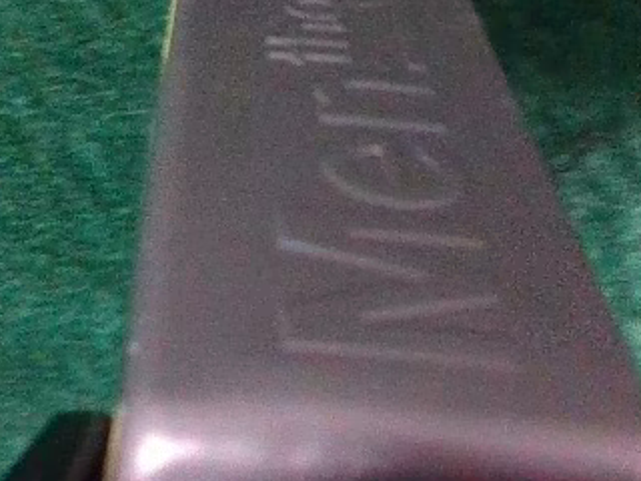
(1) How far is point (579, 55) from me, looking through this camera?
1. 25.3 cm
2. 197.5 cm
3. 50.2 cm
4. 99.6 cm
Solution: 1.
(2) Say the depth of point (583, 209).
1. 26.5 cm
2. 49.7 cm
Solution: 1.
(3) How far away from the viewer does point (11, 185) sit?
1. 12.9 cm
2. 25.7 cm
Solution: 2.
